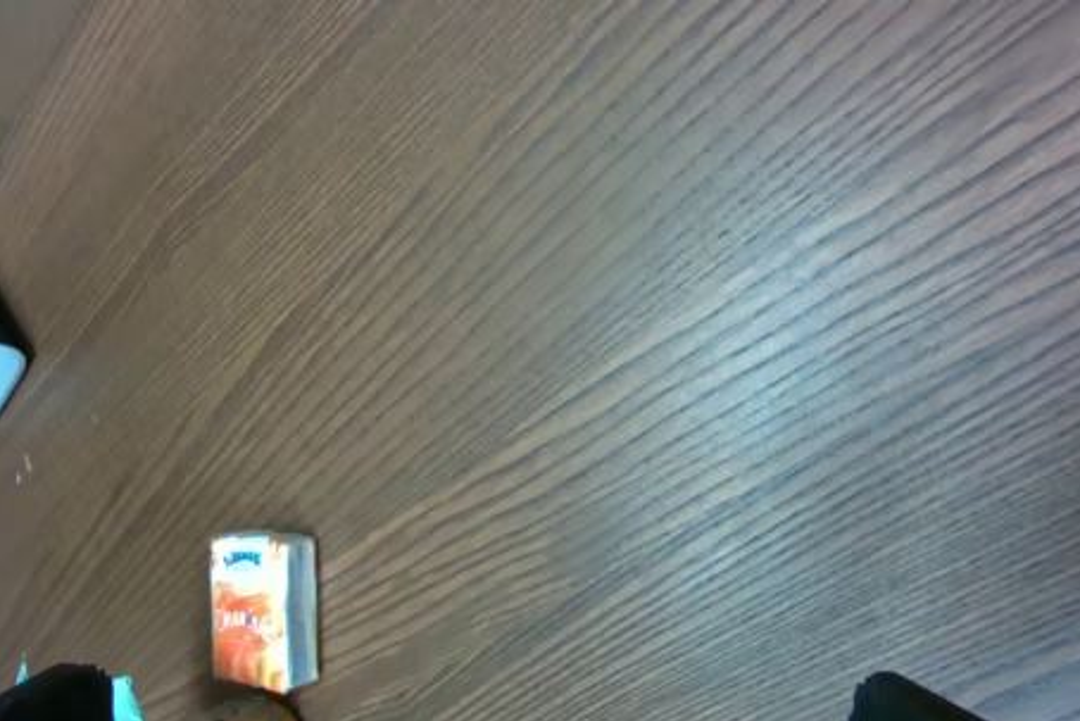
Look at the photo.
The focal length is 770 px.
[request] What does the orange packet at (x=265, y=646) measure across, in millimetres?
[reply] I'd put it at 55 mm.
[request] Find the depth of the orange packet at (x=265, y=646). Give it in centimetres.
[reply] It's 38.2 cm away.
